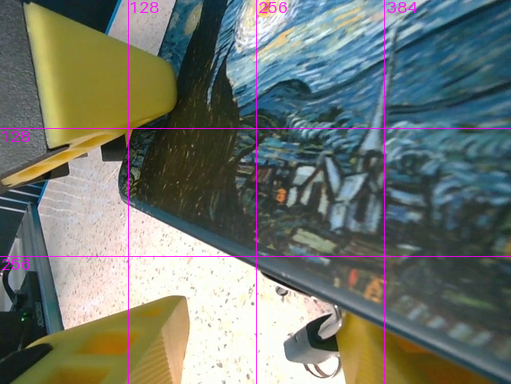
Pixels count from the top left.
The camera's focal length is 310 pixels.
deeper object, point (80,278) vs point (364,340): point (80,278)
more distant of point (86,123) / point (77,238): point (77,238)
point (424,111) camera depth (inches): 2
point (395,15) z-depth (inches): 2
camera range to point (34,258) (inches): 18
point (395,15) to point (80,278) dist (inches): 14
